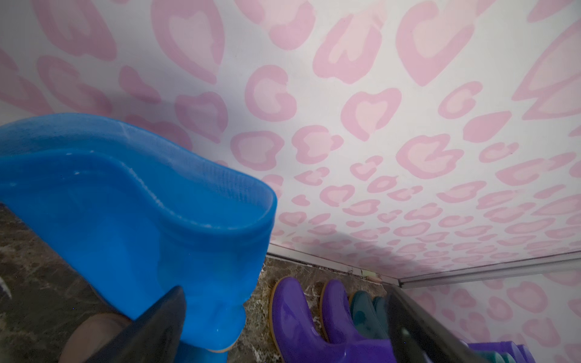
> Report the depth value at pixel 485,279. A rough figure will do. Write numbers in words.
sixty-three centimetres
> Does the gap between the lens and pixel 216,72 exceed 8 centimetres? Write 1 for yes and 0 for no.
1
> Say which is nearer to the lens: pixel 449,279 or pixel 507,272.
pixel 507,272
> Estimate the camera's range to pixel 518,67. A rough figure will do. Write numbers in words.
eighteen centimetres
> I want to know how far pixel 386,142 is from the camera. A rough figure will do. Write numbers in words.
twenty-five centimetres
